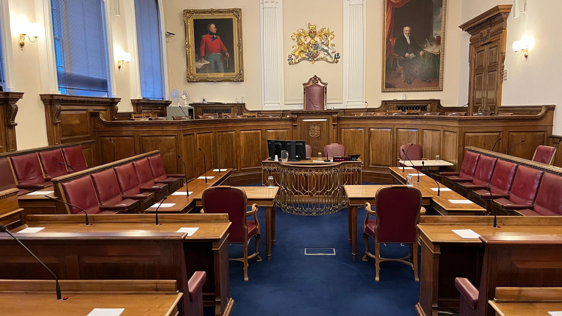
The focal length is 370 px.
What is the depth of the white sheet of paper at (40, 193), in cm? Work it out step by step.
Opposite edges: (26, 194), (53, 194)
Physical size ≈ 32.1 cm
Size in pixels = 53 − 26 = 27 px
Depth = focal length × physical size / size in pixels = 370 × 32.1 / 27 = 439.9 cm
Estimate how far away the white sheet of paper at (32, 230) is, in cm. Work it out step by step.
Opposite edges: (16, 232), (44, 227)
Physical size ≈ 22.0 cm
Size in pixels = √((44 − 16)² + (232 − 227)²) = 28 px
Depth = focal length × physical size / size in pixels = 370 × 22.0 / 28 = 290.7 cm
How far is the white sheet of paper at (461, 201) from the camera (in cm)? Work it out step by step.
Opposite edges: (449, 201), (472, 201)
Physical size ≈ 23.8 cm
Size in pixels = 472 − 449 = 23 px
Depth = focal length × physical size / size in pixels = 370 × 23.8 / 23 = 382.9 cm
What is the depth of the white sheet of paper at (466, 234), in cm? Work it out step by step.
Opposite edges: (451, 230), (480, 236)
Physical size ≈ 21.9 cm
Size in pixels = √((480 − 451)² + (236 − 230)²) = 30 px
Depth = focal length × physical size / size in pixels = 370 × 21.9 / 30 = 270.1 cm
